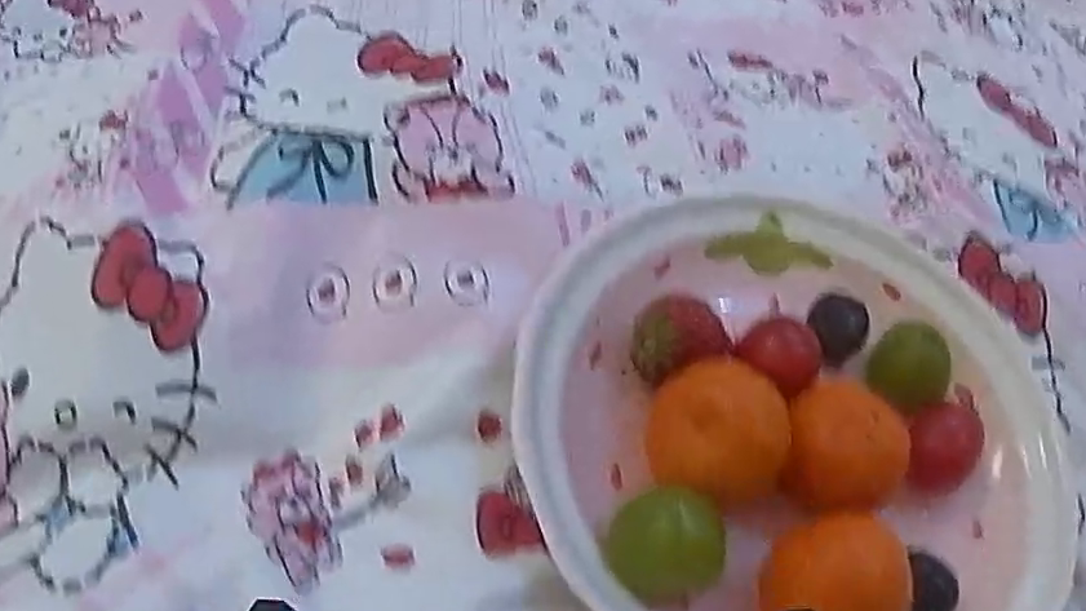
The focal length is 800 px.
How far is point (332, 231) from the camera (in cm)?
25.3
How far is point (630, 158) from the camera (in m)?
0.299
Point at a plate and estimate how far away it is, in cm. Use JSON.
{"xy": [1004, 531], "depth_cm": 23.9}
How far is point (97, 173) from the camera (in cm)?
23.7
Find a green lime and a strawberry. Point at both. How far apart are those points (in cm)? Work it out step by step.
Green lime: at (666, 543), depth ≈ 20.3 cm
Strawberry: at (673, 333), depth ≈ 23.9 cm
Gap in the image plane ≈ 5.8 cm
Depth gap = 23.9 - 20.3 = 3.6 cm
Total distance = √(gap in the image plane² + depth gap²) = √(5.8² + 3.6²) = 6.8 cm
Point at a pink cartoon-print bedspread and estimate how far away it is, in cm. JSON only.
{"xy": [136, 322], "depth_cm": 22.1}
